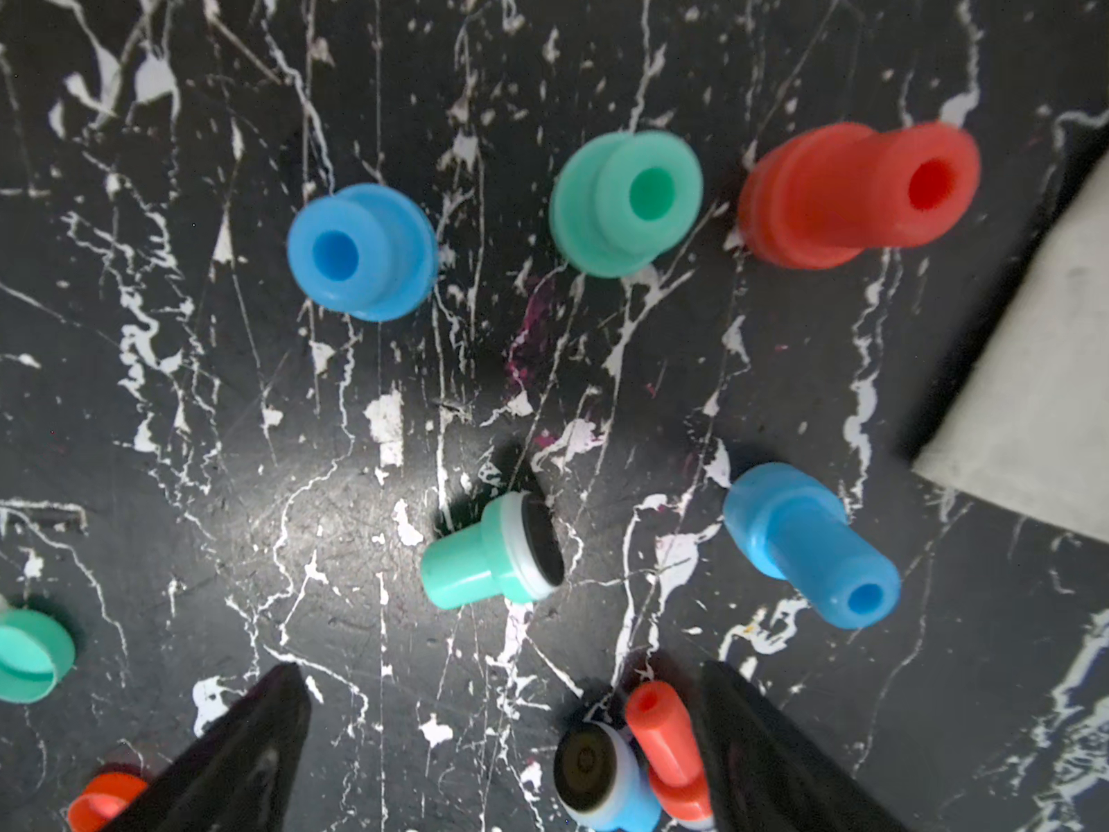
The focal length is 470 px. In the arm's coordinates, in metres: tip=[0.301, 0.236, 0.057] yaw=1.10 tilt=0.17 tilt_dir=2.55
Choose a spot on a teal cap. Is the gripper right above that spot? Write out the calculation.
Teal cap: pixel (18, 656)
Where the gripper would land: (506, 612)
Offset right in the image ≈ -0.152 m
Offset up in the image ≈ -0.032 m
Image right, in the arm's axes = (cos(yaw), sin(yaw)) = (cos(1.10), sin(1.10)) = (0.454, 0.891)
Image up, in the arm's axes = (-sin(yaw), cos(yaw)) = (-0.891, 0.454)
Move = offset right × image right + offset up × image up = -0.152 × (0.454, 0.891) + (-0.032) × (-0.891, 0.454) = (-0.040, -0.150) m
Goal = tip + move = (0.301, 0.236) + (-0.040, -0.150) = (0.261, 0.086) m
Distance to move = √((-0.040)² + (-0.150)²) = 0.155 m
Lined up (within 0.02 m)? 0.155 ≥ 0.02, so no
